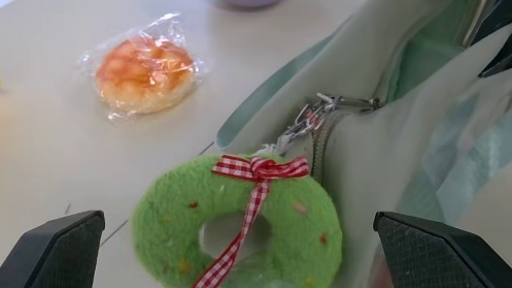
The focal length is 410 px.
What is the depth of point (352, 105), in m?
0.162
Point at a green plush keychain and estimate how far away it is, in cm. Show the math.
Location: (292, 269)
Edges: (133, 234), (339, 226)
Apparent size = sqrt((339 - 133)**2 + (234 - 226)**2) = 206 px
Physical size ~ 6.8 cm
Depth = focal length * physical size / apparent size = 410 * 6.8 / 206 = 13.5 cm
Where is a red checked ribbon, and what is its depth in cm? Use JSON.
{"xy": [260, 169], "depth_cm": 13.0}
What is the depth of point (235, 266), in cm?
14.4
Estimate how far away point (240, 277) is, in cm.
14.4
